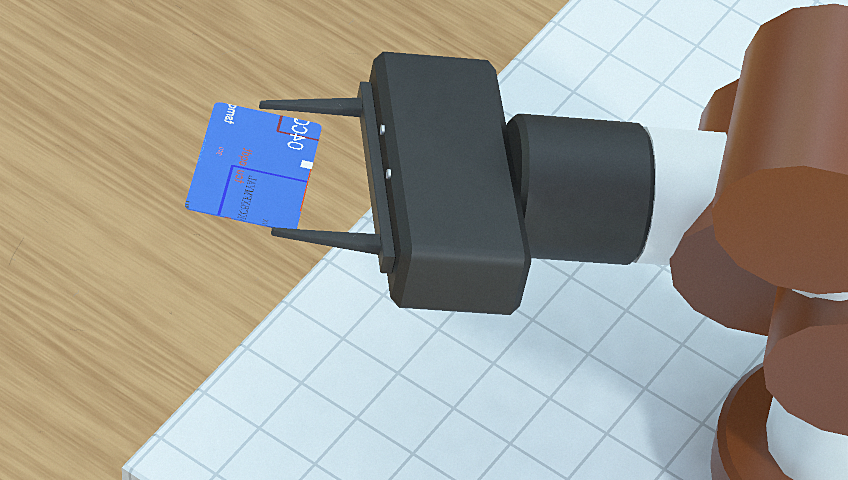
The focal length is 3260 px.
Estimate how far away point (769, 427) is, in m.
1.63
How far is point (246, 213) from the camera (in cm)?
153.9
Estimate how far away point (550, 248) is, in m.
1.58
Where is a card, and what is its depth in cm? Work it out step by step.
Pixel: (254, 166)
Edge pixels: (200, 154), (308, 179)
Apparent size = √((308 − 200)² + (179 − 154)²) = 111 px
Actual size ≈ 5.3 cm
Distance = focal length × actual size / apparent size = 3260 × 5.3 / 111 = 155.7 cm
